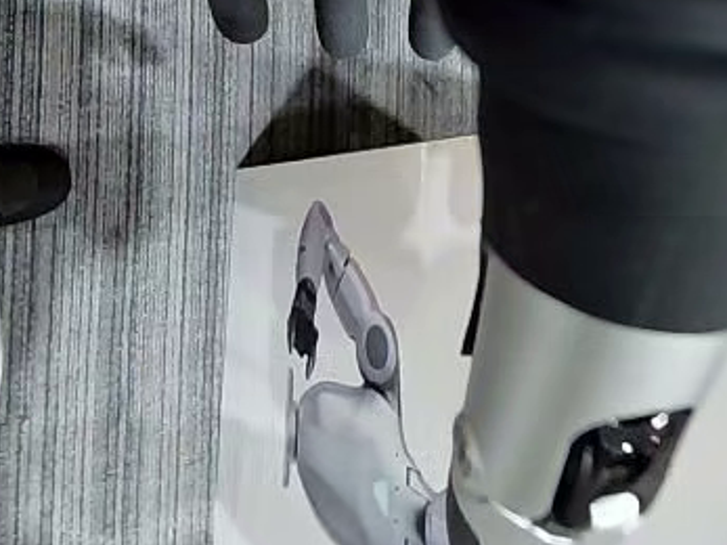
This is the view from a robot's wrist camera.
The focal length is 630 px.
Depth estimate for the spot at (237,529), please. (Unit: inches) about 23.9 inches
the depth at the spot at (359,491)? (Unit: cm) about 41.6 centimetres
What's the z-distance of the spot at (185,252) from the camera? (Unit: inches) about 24.1 inches
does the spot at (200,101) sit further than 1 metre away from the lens no
